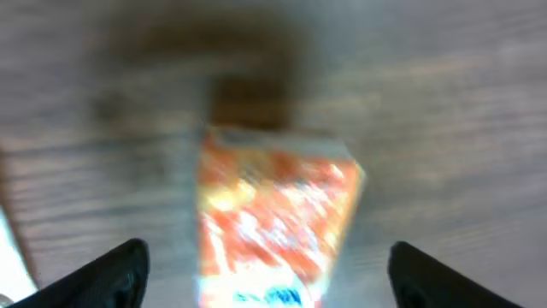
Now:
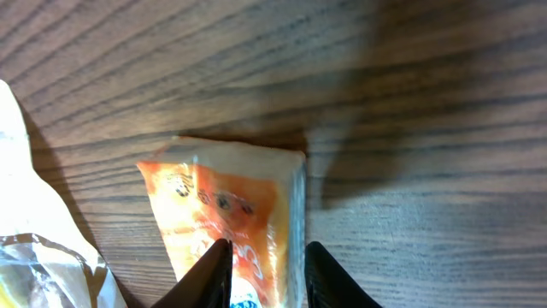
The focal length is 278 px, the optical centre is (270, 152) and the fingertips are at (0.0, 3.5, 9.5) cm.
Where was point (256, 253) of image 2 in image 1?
[317, 233]
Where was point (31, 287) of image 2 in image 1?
out of view
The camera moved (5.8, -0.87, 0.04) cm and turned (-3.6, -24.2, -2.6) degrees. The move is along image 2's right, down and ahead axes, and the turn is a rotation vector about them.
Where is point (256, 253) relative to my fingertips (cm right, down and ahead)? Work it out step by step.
Match in image 1: (317, 233)
Lens distortion: small
With the camera's turn undone = (317, 233) rotated by (3.6, 24.2, 2.6) degrees = (449, 232)
Shift in x = 449 - 256 = 193 px
Pixels from centre = 449 - 270 = 179 px
Depth = (focal length × move right - pixels from centre × move ahead) / shift = (278 × 5.8 - 179 × 0.04) / 193 = (1612.4 - 7.16) / 193 = 1605.24 / 193 = 8.3 cm
Right of the camera = (x - centre x) × depth / focal length = (256 - 270) × 8.3 / 278 = -0.4 cm
Down from the camera = (y - centre y) × depth / focal length = (253 - 152) × 8.3 / 278 = 3.0 cm
From the fingertips = (right, down, depth) - fingertips = (-0.4, 3.0, 8.3) - (0.0, 3.5, 9.5) = (-0.4, -0.5, -1.2) cm
Between the fingers? yes
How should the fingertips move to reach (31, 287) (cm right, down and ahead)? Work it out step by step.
Match in image 1: out of view, so can't triangulate
Depth by eye ≈ 16.1 cm
Right of the camera ≈ -14.0 cm
Down from the camera ≈ 7.9 cm
From the fingertips = (right, down, depth) - fingertips = (-14.0, 7.9, 16.1) - (0.0, 3.5, 9.5) = (-14.0, 4.4, 6.6) cm
Between the fingers? no
